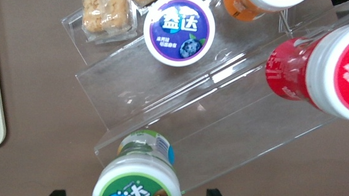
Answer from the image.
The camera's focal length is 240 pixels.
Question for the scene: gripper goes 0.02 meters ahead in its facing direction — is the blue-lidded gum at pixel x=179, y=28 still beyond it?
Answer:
Yes
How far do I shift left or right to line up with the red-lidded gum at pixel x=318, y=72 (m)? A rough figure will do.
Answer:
Approximately 0.10 meters right.
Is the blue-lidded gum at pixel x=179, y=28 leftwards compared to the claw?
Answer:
No
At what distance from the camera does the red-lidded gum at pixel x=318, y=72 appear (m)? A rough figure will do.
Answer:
0.13 meters, roughly.
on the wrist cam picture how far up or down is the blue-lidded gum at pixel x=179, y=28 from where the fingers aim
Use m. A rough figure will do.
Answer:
Offset is 0.11 meters up.
